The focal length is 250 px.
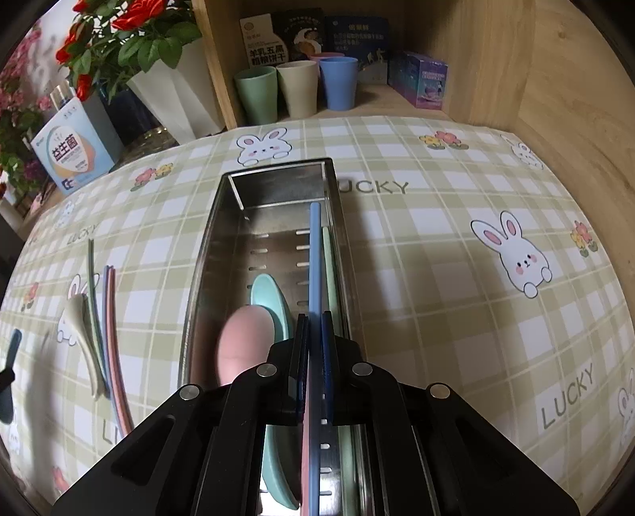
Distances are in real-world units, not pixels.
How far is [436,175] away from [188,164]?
1.058ft

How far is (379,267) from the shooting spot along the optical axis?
17.8 cm

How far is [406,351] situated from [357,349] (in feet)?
0.22

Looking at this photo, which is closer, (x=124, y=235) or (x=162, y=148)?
(x=124, y=235)

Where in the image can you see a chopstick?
(327, 254)

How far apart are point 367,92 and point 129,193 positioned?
0.53m

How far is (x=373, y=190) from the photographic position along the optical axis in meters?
0.23

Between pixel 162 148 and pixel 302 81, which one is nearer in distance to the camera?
pixel 302 81

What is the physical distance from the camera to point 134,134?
477 mm

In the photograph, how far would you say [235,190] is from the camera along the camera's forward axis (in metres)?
0.21

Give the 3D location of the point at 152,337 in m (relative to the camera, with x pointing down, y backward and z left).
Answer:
(0.062, -0.155, 0.130)

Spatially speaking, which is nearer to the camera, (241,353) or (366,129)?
(241,353)

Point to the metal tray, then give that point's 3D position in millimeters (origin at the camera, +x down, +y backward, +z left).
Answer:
(206,254), at (-2, -148, 71)

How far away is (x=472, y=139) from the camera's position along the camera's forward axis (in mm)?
299

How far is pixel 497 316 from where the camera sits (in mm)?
145

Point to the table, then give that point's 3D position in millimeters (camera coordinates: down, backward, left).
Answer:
(438,278), at (15, -169, -90)

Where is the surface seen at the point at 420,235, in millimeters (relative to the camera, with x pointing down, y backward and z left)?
(-19, -193, -86)

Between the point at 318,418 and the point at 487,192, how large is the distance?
0.27m

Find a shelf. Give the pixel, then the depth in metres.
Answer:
[378, 99], 0.447 metres

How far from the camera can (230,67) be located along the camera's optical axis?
0.955ft

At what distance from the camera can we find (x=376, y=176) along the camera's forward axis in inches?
9.55
